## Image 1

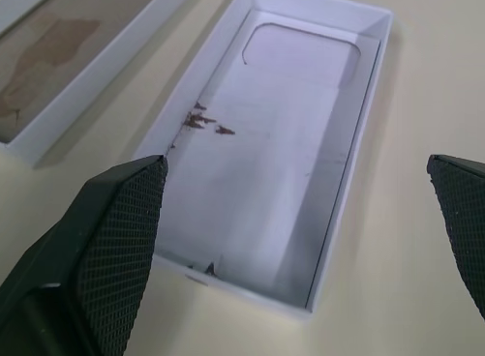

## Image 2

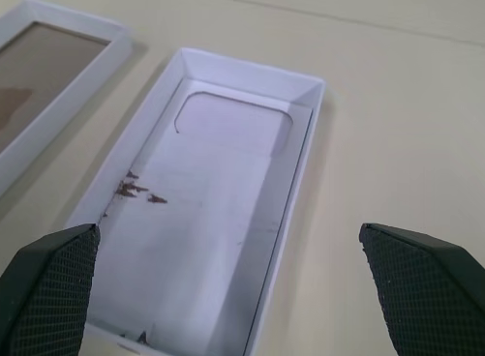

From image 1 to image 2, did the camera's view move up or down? up
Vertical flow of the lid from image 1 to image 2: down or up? down
